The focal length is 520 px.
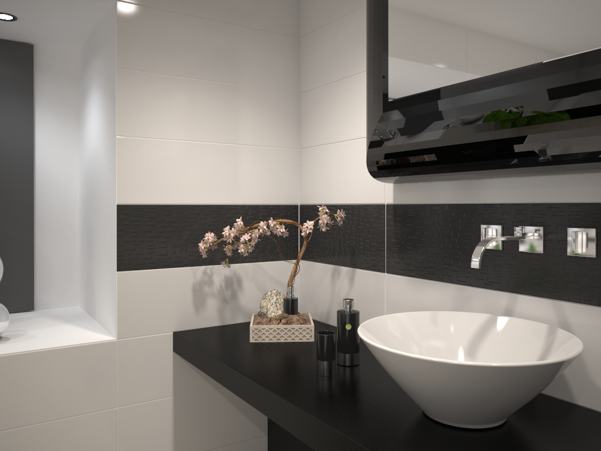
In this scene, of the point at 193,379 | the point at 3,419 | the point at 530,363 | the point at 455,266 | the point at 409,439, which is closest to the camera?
the point at 530,363

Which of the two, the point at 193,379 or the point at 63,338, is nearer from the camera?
the point at 63,338

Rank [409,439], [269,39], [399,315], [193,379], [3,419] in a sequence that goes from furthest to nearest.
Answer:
[269,39] > [193,379] > [3,419] > [399,315] > [409,439]

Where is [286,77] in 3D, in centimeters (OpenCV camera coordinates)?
(-7, -65, 258)

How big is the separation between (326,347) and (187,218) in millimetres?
952

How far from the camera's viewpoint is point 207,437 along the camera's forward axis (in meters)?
2.36

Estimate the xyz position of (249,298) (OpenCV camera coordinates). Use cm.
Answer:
(-24, 43, 248)

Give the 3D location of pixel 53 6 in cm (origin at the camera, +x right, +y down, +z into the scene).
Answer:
(-105, -86, 222)

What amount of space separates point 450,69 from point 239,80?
4.01 ft

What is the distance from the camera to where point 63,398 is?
2037 mm

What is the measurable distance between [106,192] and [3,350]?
741 millimetres

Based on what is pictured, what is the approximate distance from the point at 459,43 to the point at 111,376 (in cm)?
181

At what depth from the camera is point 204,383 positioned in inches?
92.7

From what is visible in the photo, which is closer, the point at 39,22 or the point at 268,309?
the point at 268,309

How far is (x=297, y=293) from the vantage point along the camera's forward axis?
2623 millimetres

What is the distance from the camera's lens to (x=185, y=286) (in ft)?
7.57

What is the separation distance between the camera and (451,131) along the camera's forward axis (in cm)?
151

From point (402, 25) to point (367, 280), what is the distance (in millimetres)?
1036

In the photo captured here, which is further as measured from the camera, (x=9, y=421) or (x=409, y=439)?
(x=9, y=421)

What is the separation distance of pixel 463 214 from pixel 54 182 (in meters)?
2.14

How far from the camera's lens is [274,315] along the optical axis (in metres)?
2.21

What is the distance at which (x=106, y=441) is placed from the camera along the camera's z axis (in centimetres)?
213

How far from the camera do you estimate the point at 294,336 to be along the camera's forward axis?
2.11 meters
